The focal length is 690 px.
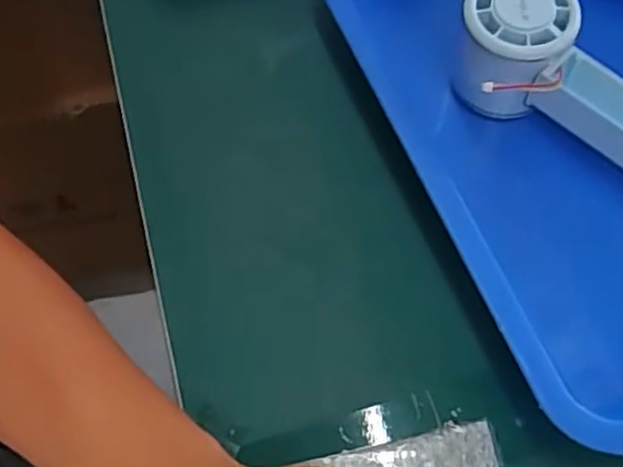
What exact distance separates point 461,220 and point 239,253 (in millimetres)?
116

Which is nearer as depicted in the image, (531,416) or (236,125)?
(531,416)

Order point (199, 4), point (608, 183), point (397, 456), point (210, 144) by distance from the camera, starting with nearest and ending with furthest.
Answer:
point (397, 456) → point (608, 183) → point (210, 144) → point (199, 4)

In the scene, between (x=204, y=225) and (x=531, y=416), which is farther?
(x=204, y=225)

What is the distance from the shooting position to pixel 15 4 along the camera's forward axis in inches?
22.04

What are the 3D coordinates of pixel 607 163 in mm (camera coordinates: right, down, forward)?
(156, -37, 361)

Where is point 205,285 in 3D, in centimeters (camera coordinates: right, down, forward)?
(-5.4, 2.7, 35.9)

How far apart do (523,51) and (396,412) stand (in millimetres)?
184

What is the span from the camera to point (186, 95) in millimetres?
425

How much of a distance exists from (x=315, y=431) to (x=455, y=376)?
7.2 centimetres

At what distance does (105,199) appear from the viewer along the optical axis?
0.995 m

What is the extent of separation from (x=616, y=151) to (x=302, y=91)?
0.177 meters

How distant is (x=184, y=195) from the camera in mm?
392

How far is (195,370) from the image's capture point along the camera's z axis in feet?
1.108

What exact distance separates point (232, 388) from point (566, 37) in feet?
0.774

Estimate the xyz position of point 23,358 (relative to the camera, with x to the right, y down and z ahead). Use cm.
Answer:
(-12.2, 5.3, 29.9)

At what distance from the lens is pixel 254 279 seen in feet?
1.178

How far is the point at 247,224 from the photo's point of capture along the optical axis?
1.231 ft

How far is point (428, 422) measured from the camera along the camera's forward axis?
32.0cm

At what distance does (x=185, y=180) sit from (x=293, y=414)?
14.9 centimetres

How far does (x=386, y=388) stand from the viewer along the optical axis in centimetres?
32.8

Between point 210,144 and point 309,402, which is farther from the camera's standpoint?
point 210,144

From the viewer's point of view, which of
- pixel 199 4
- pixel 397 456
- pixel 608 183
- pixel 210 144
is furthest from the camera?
pixel 199 4
